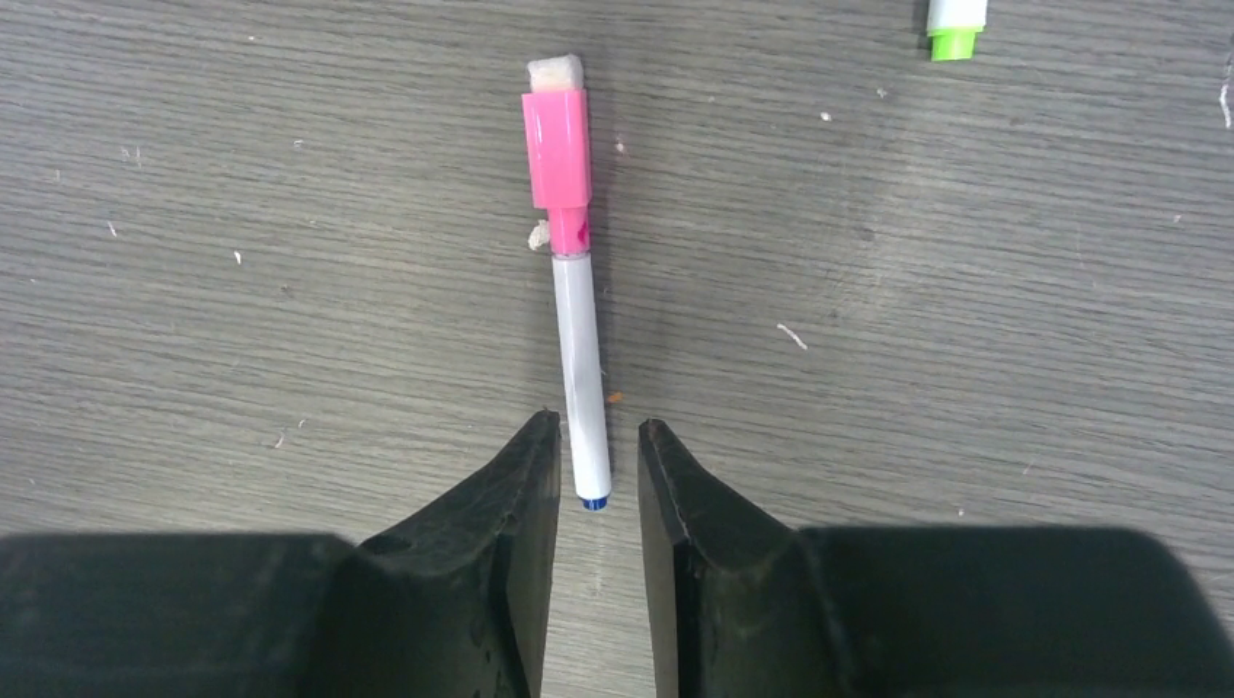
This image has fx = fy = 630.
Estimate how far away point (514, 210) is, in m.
0.15
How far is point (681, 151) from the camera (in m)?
0.14
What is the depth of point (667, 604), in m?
0.09
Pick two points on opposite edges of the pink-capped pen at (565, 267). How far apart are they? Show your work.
Real size ≈ 10.7 cm
Opposite edges: (551, 58), (581, 498)
Apparent size = √((581 - 551)² + (498 - 58)²) = 441 px
